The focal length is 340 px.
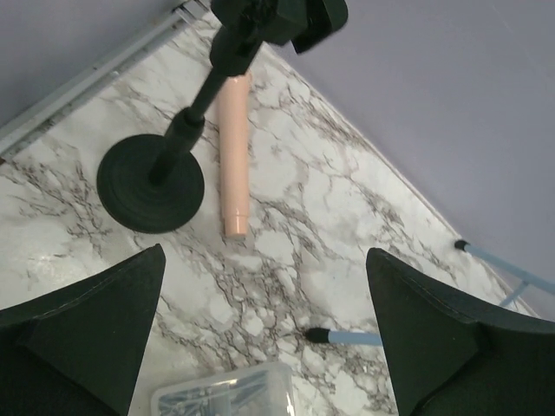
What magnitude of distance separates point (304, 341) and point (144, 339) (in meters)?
0.32

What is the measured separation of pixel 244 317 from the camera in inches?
15.04

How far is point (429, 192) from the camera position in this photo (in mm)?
601

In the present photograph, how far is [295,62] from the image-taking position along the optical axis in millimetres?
523

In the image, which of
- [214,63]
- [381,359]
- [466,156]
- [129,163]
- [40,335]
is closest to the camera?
[40,335]

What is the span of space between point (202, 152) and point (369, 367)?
0.35 meters

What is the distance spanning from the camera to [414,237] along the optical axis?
56.5 cm

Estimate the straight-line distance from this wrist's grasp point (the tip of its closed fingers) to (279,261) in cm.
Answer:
27.8

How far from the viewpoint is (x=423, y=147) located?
0.54 metres

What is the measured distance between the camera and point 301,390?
393 mm

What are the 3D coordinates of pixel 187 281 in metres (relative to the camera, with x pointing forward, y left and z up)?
(0.361, 0.099, -0.073)

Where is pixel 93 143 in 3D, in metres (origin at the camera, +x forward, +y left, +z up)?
(0.348, 0.193, 0.071)

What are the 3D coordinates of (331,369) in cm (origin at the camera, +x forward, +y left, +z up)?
(42.1, -6.4, -19.6)

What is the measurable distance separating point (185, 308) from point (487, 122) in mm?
454

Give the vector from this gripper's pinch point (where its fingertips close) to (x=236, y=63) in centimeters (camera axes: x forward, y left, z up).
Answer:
(2.3, 1.6, 9.4)

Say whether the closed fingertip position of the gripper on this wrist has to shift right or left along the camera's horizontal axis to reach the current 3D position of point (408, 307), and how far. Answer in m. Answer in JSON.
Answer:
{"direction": "right", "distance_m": 0.045}

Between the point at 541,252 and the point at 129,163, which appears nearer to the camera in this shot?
the point at 129,163

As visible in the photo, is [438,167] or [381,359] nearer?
[381,359]

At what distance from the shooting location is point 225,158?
15.69 inches

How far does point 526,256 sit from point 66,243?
2.332 feet

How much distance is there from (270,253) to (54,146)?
0.838ft

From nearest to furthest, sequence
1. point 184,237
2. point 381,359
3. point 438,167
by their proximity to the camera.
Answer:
point 184,237 < point 381,359 < point 438,167

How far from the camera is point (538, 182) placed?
0.49m

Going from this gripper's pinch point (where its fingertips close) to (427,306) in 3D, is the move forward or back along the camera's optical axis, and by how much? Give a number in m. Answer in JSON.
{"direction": "back", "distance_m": 0.060}

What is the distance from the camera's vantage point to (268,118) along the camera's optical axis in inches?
18.63

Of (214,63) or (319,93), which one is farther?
(319,93)
